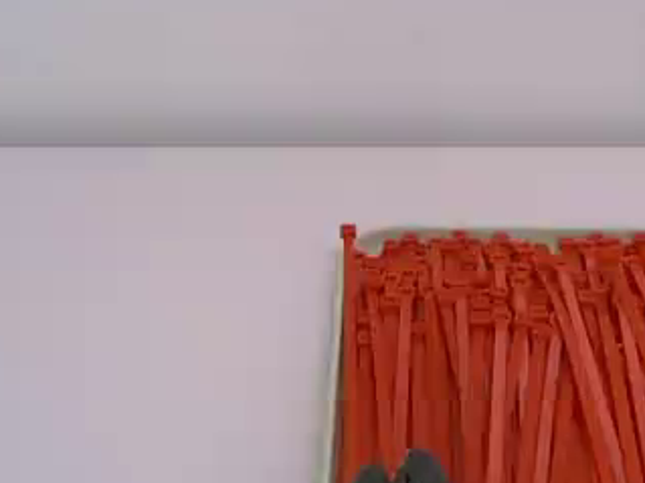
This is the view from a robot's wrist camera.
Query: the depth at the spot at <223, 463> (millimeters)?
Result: 333
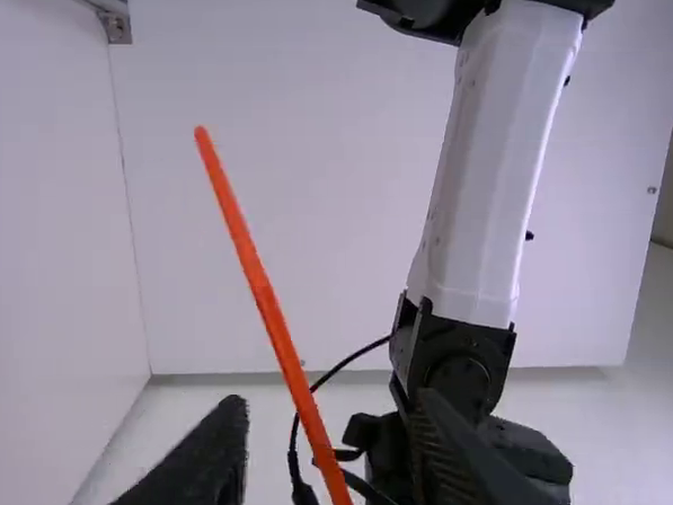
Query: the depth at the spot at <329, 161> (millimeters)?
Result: 782
